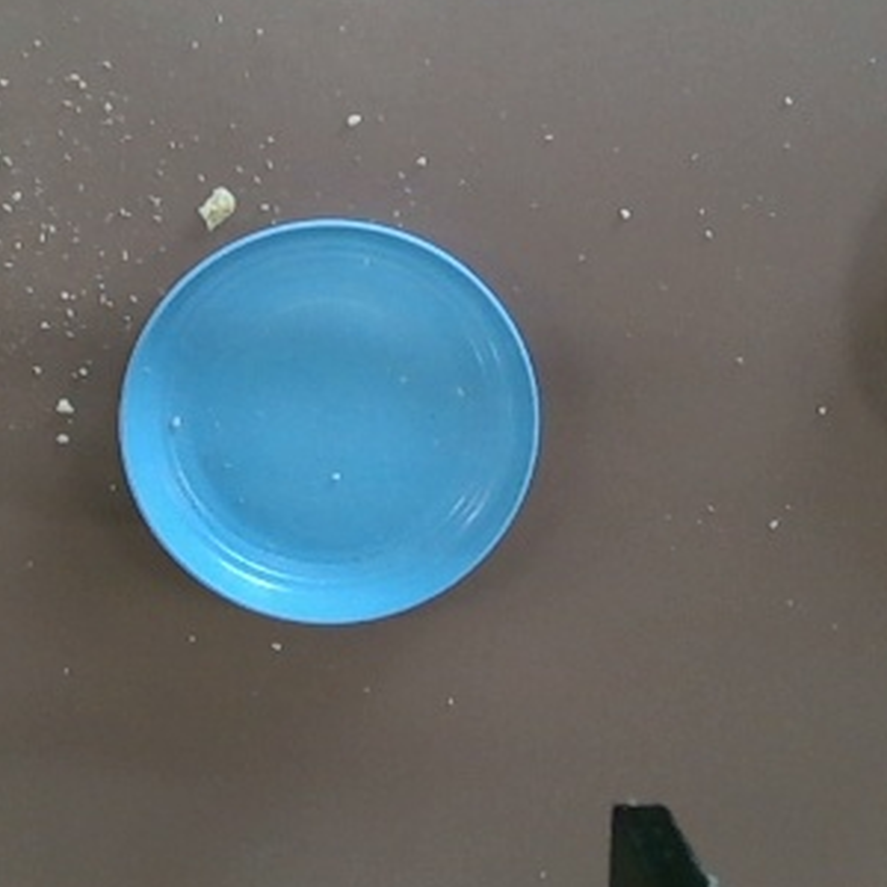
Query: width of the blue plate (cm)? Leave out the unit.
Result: 19.8
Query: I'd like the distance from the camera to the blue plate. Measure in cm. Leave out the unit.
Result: 56.1
